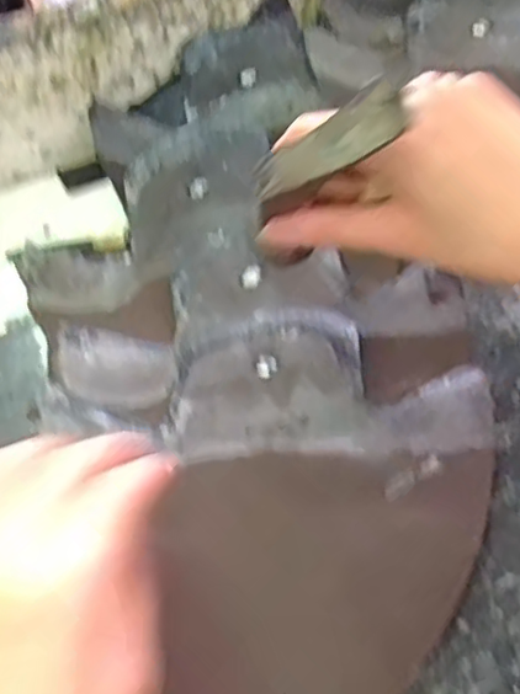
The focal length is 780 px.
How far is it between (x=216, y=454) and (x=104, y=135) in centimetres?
24.3

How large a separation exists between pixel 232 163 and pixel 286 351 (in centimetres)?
11.5

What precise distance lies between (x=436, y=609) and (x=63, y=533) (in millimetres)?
152

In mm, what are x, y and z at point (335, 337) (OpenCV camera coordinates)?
(35, -4, 362)

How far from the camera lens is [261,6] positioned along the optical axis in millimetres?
472

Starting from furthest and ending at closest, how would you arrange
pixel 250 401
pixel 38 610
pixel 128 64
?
pixel 128 64 > pixel 250 401 > pixel 38 610

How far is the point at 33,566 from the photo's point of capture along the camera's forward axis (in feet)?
0.719

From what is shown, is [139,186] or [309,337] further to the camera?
[139,186]

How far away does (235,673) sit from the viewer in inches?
11.43

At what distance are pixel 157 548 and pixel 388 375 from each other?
13.0cm

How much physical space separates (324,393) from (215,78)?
23.0 cm

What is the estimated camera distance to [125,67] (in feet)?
1.531

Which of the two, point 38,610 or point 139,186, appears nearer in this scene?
point 38,610

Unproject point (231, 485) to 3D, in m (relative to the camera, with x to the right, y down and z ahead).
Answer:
(-0.012, 0.058, 0.329)

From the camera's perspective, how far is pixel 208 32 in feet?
1.546

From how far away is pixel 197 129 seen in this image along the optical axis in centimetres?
41.4

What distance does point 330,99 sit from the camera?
0.454 metres

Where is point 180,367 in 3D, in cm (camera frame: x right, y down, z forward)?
(-3.8, 0.9, 37.0)

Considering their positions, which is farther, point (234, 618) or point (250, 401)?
point (250, 401)

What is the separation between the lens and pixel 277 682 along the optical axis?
0.948 ft

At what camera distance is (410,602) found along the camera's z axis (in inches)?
11.93

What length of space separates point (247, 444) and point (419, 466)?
74 mm

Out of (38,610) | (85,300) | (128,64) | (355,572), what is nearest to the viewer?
(38,610)
